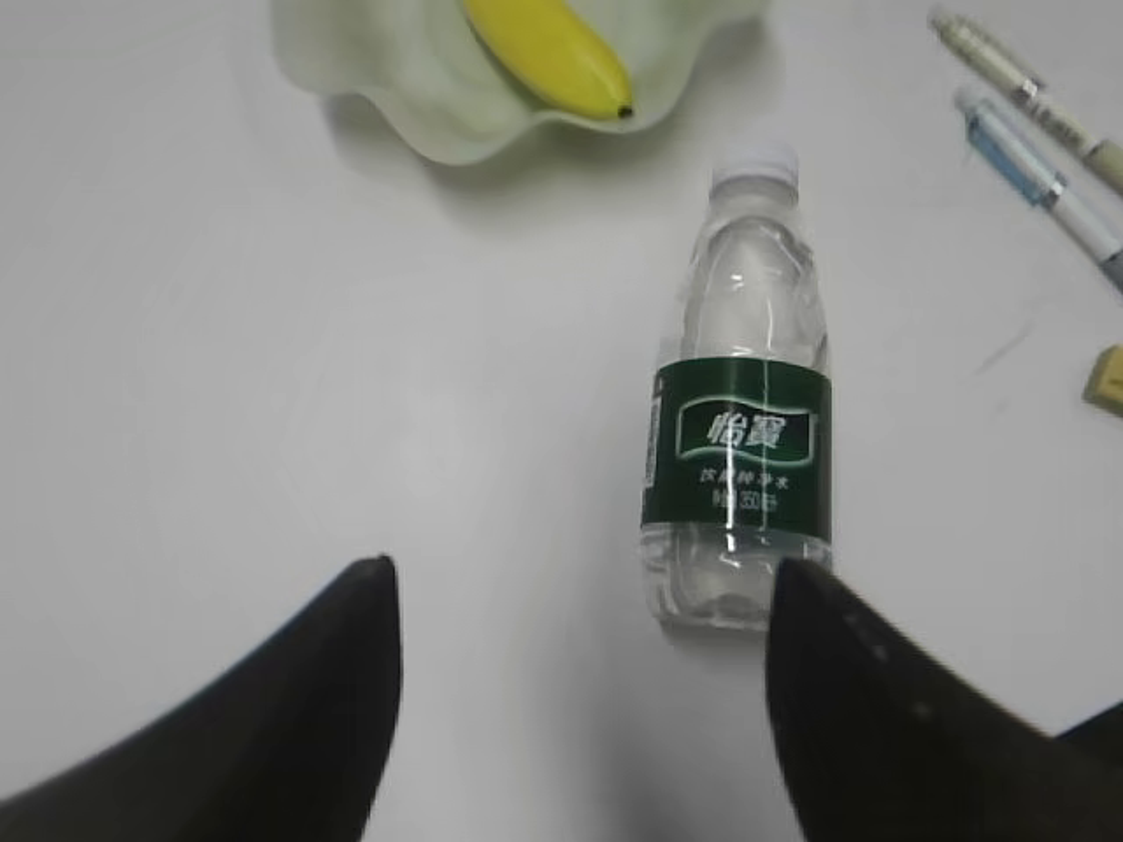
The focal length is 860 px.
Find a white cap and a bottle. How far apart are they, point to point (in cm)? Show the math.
White cap: at (769, 158), depth ~ 31.2 cm
Bottle: at (739, 446), depth ~ 25.8 cm
Gap across the image ~ 10.2 cm
Depth gap = 31.2 - 25.8 = 5.4 cm
Total distance = sqrt(gap across the image**2 + depth gap**2) = sqrt(10.2**2 + 5.4**2) = 11.5 cm
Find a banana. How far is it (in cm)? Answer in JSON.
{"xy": [551, 51], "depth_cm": 33.4}
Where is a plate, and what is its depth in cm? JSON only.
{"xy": [411, 57], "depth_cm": 37.8}
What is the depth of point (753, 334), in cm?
27.2
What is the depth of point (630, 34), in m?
0.382
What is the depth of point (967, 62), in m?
0.374
